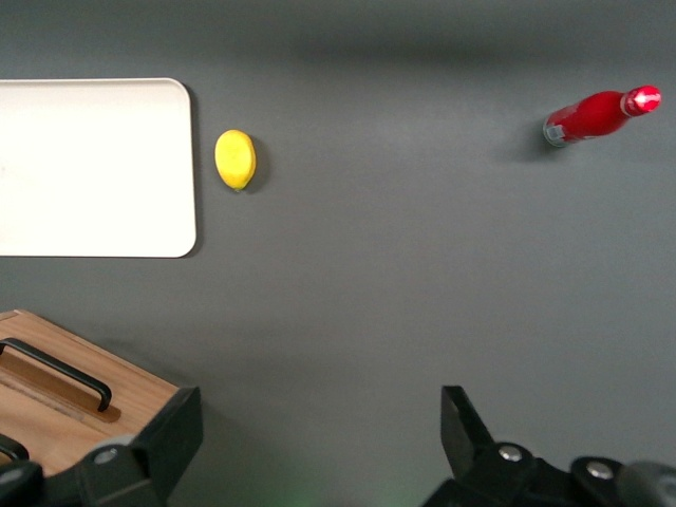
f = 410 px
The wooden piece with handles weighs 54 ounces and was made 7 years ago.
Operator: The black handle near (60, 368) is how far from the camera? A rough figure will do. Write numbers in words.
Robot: Fifty-four centimetres.
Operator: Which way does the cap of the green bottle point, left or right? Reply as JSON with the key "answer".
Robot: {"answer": "The bottle is red, not green, and its cap points to the right."}
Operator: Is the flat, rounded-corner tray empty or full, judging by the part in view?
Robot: Empty
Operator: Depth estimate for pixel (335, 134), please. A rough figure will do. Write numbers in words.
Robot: Sixty-one centimetres.
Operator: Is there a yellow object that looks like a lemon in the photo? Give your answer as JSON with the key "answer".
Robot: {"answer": "yes"}
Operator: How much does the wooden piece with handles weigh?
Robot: The wooden piece with handles weighs 54 ounces.
